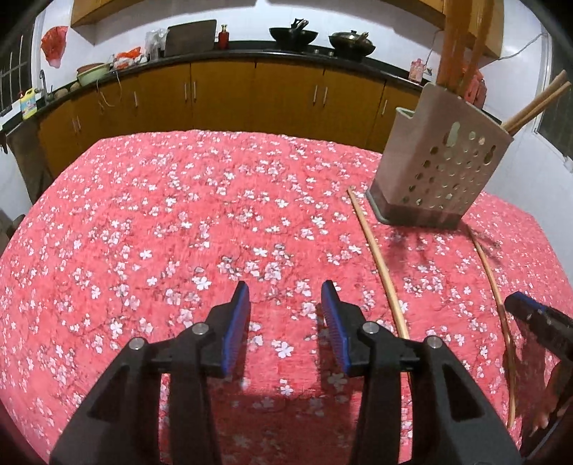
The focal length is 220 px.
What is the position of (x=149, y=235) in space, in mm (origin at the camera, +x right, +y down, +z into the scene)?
(-116, 2, 162)

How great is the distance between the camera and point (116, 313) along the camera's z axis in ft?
0.366

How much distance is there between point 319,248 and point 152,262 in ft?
0.436

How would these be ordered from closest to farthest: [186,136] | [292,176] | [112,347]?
1. [112,347]
2. [292,176]
3. [186,136]

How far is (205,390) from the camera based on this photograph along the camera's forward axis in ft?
0.170

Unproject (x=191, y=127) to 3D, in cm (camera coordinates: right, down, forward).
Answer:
(-59.7, -67.4, 118.8)

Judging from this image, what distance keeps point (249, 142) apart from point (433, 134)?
0.236m

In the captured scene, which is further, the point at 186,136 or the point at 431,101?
the point at 186,136

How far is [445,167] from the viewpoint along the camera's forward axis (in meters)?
0.156

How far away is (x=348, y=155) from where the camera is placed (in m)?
0.298

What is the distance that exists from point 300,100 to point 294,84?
4.08 inches

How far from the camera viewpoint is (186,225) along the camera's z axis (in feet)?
0.576

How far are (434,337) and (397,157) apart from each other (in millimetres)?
161

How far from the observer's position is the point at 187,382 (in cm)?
5.1

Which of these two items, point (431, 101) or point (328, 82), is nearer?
point (431, 101)

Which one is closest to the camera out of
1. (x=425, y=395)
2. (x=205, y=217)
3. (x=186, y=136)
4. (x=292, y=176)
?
(x=425, y=395)

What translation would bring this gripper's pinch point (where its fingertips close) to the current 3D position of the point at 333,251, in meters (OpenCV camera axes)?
(0.039, -0.020, 0.044)

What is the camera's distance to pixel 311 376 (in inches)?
4.23

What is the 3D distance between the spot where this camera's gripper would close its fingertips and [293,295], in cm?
1.6

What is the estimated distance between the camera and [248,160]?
0.256 meters

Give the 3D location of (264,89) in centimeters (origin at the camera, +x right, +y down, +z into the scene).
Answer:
(-12.2, -81.2, 104.7)

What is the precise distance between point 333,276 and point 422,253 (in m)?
0.102

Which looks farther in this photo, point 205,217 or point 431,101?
point 205,217

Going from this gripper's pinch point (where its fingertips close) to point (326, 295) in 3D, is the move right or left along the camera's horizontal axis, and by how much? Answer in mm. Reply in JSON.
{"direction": "right", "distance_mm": 21}

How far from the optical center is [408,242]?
0.630 feet

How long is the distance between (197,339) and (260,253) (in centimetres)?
9.9

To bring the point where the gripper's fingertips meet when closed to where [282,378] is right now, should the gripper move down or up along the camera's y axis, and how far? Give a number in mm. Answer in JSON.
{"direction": "down", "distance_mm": 47}
